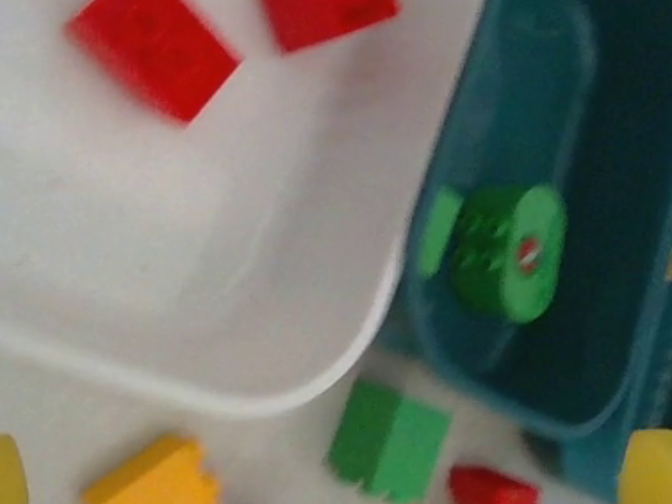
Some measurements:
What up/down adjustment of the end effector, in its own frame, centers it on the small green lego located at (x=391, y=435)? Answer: Down by 133 mm.
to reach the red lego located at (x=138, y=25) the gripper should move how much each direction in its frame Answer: Left by 57 mm, up by 26 mm and forward by 156 mm.
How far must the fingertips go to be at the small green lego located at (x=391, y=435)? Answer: 197 mm.
